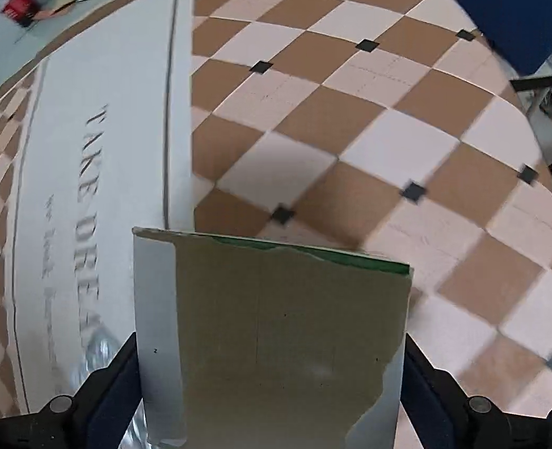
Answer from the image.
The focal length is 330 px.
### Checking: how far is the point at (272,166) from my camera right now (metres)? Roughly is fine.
About 0.20 metres from the camera.

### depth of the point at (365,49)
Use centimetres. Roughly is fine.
Depth: 20 centimetres.

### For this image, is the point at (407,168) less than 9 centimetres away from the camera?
No

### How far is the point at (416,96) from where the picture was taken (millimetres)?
Estimated at 188 millimetres.

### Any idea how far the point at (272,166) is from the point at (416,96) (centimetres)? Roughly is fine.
My estimate is 11 centimetres.

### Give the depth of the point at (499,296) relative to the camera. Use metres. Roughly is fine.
It's about 0.15 metres away.

